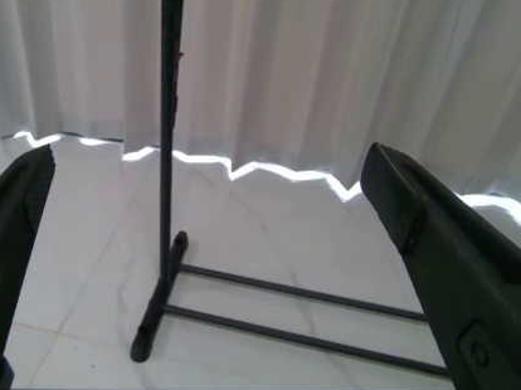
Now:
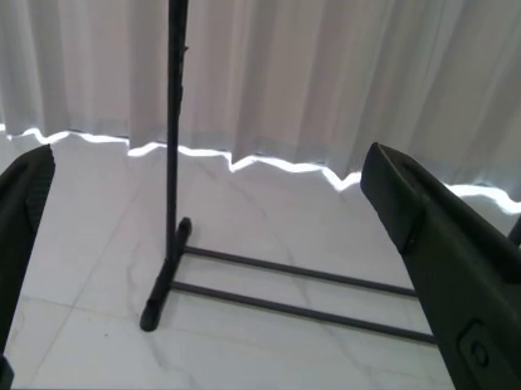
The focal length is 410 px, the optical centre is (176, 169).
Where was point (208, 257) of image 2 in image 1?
[205, 276]
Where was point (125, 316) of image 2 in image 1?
[114, 344]
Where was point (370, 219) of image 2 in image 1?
[378, 233]
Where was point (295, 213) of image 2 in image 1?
[298, 226]
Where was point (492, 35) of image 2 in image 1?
[512, 38]
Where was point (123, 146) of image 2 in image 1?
[118, 150]
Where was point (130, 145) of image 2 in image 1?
[124, 149]
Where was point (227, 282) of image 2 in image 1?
[225, 304]
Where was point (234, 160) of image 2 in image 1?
[234, 167]
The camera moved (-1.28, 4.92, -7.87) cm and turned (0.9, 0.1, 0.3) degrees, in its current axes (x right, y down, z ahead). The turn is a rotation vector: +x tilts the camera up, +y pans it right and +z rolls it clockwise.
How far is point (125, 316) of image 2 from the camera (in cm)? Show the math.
In image 1: (114, 344)
Lens distortion: small
With the camera's turn undone = (114, 344) rotated by (-0.9, -0.1, -0.3) degrees = (114, 352)
Disparity in y = 352 - 316 = 36 px
Pixels from centre = 352 - 169 = 183 px
Depth = (focal length * move down - pixels from centre * move ahead) / disparity = (410 * 4.92 - 183 * (-7.87)) / 36 = (2017.2 - (-1440.21)) / 36 = 3457.41 / 36 = 96.0 cm
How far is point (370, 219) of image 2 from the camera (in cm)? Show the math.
In image 1: (378, 233)
Lens distortion: small
With the camera's turn undone = (378, 233) rotated by (-0.9, -0.1, -0.3) degrees = (378, 238)
Disparity in y = 238 - 219 = 19 px
Pixels from centre = 238 - 169 = 69 px
Depth = (focal length * move down - pixels from centre * move ahead) / disparity = (410 * 4.92 - 69 * (-7.87)) / 19 = (2017.2 - (-543.03)) / 19 = 2560.23 / 19 = 134.7 cm
